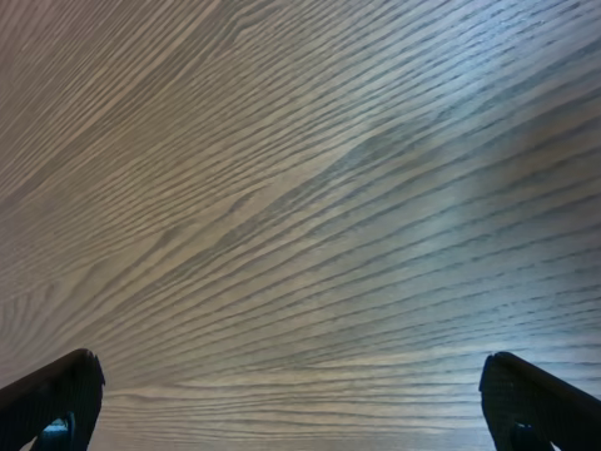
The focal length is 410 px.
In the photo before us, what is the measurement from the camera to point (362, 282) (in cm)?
23.4

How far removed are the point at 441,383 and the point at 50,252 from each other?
1.134 feet

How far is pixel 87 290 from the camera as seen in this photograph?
359mm

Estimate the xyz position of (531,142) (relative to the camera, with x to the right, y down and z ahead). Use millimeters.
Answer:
(100, -36, 177)

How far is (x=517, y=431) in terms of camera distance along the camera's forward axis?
0.273 ft

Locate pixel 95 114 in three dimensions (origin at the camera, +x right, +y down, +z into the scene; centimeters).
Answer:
(-14.8, -8.0, 28.9)

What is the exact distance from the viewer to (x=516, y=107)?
17.5cm

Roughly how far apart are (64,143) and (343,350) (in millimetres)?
263

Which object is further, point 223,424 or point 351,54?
point 223,424

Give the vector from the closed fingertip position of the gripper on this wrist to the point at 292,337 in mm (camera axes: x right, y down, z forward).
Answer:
(-3, 40, 174)

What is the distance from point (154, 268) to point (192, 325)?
52mm

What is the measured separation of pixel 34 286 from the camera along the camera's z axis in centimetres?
39.9

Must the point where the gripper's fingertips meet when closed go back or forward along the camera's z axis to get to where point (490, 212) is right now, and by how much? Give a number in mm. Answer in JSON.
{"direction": "forward", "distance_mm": 98}

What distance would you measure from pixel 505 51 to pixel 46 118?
1.050ft

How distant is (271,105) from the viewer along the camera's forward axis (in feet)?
0.74

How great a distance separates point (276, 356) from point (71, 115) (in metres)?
0.23

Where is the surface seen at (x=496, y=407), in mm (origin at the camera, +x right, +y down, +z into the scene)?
(43, 40, 90)

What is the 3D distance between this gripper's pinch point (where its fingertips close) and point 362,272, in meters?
0.14

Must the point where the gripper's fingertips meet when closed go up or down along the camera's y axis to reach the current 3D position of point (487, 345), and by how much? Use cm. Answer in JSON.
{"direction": "down", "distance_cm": 2.8}

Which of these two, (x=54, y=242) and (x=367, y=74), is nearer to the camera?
(x=367, y=74)

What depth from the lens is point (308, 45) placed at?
20.7 cm

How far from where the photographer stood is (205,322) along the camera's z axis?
30.2cm

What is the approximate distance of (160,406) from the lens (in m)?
0.36

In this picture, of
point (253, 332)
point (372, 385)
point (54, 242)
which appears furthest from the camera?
point (54, 242)

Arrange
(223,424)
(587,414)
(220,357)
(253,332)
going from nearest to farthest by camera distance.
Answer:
(587,414)
(253,332)
(220,357)
(223,424)

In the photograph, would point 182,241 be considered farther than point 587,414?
Yes

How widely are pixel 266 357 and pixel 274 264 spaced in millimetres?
74
